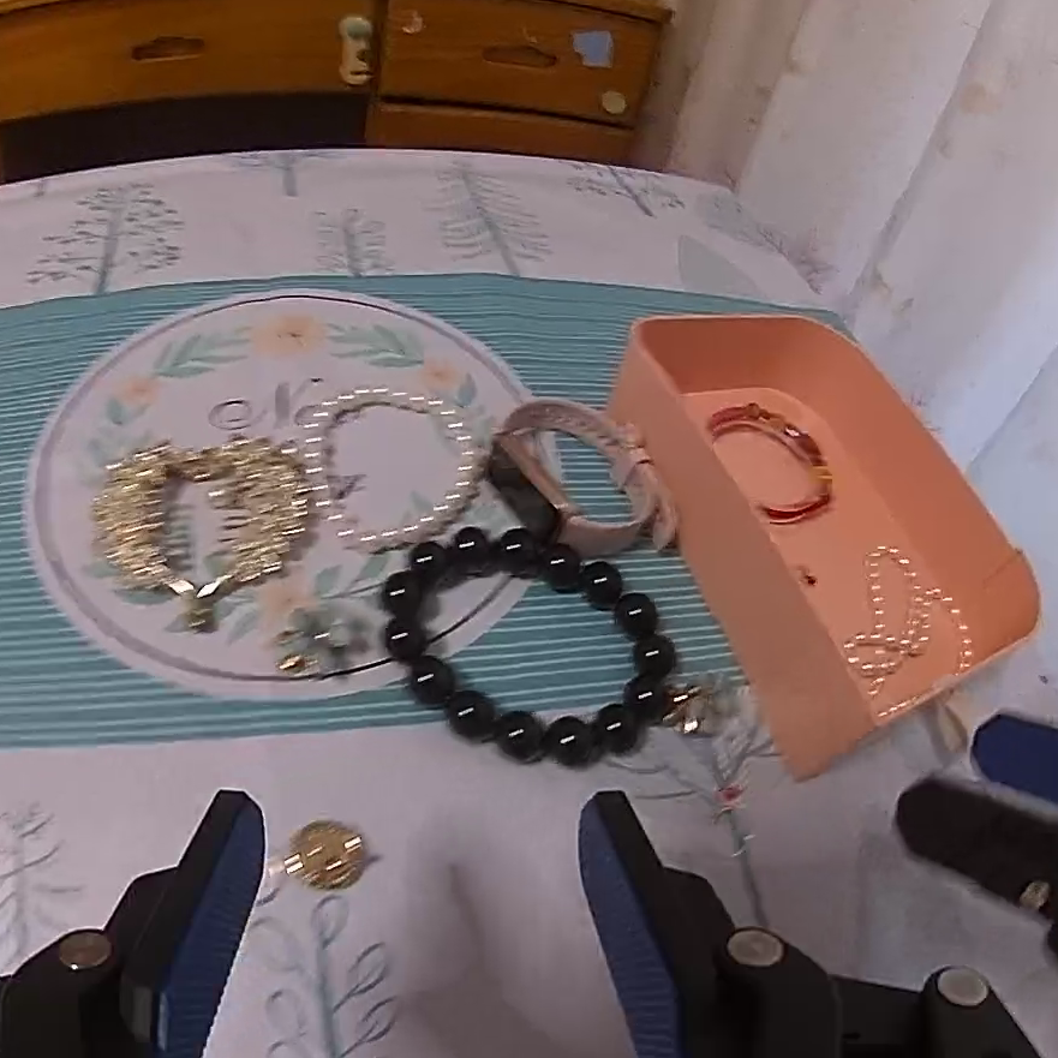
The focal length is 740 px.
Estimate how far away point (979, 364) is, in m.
0.406
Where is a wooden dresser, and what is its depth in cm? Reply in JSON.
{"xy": [446, 42], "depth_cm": 68.3}
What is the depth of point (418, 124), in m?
0.780
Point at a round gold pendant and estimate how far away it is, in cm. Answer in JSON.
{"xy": [326, 855], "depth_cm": 19.1}
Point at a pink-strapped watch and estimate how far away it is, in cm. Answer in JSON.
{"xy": [519, 476], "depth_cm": 24.8}
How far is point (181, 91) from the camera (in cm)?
69.3
